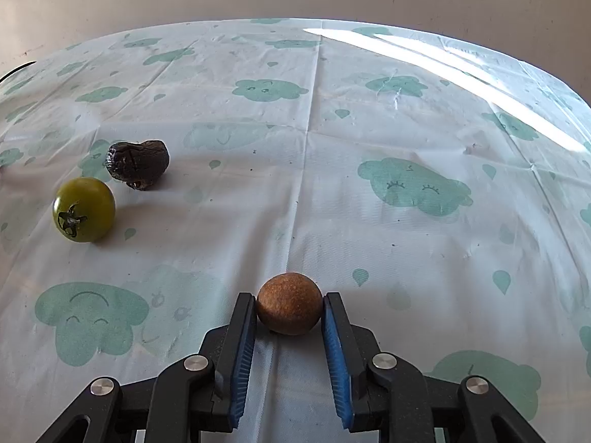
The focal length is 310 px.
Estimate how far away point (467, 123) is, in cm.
22.4
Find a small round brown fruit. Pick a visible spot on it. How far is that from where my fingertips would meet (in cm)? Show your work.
Where the fingertips would meet: pixel (288, 310), depth: about 12.9 cm
Small round brown fruit: pixel (289, 303), depth: about 10.5 cm
Ahead = object depth - fingertip depth = 10.5 - 12.9 = -2.4 cm
Right of the fingertips: about 0.0 cm
Down from the fingertips: about -0.9 cm
Distance = sqrt(ahead^2 + right^2 + down^2) = sqrt((-2.4)^2 + 0.0^2 + (-0.9)^2) = 2.6 cm
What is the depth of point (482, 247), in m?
0.144
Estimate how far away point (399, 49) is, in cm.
33.3
